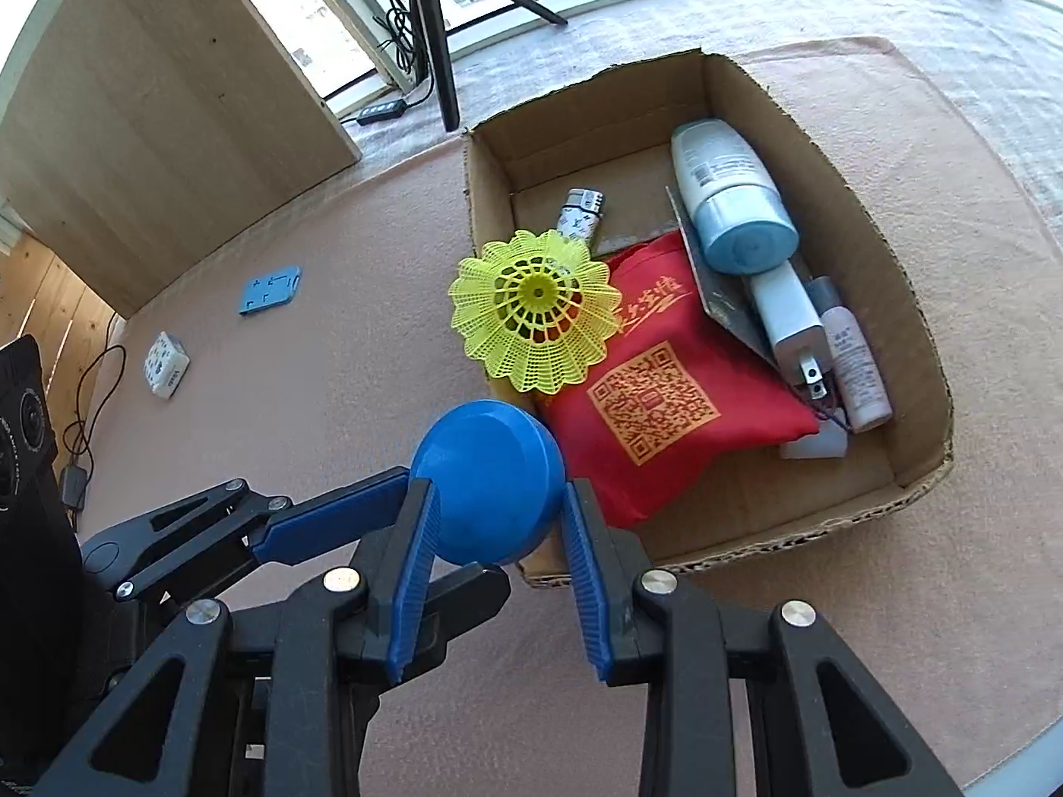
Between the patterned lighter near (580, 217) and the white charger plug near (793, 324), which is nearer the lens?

the white charger plug

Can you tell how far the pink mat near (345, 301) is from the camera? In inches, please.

13.6 inches

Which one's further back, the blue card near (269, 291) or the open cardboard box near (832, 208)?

the blue card

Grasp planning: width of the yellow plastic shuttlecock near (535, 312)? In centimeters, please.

6.3 centimeters

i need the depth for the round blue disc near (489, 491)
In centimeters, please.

12.4 centimeters

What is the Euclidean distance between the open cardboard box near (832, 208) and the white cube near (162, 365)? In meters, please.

0.568 meters

